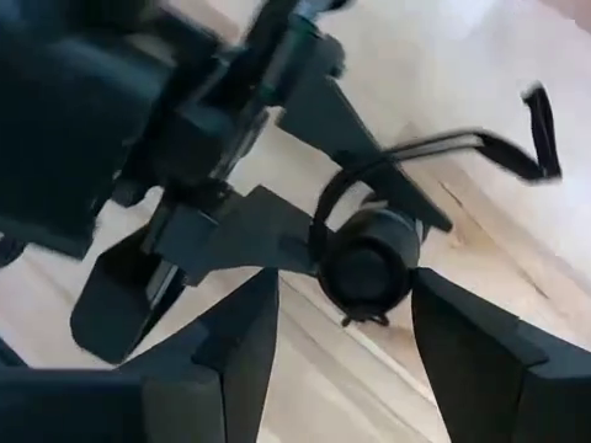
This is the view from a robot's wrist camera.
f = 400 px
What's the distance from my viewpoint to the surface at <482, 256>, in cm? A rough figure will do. 20 cm
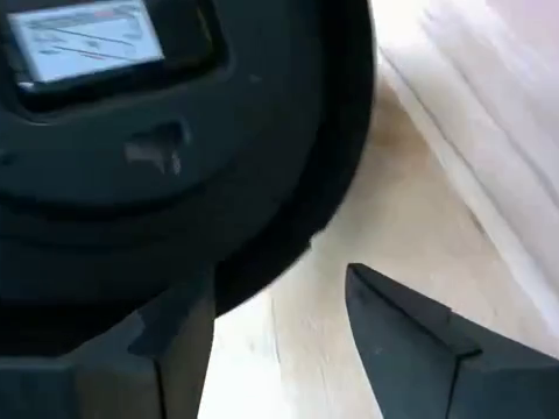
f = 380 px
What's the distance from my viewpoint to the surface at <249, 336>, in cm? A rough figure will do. 16 cm
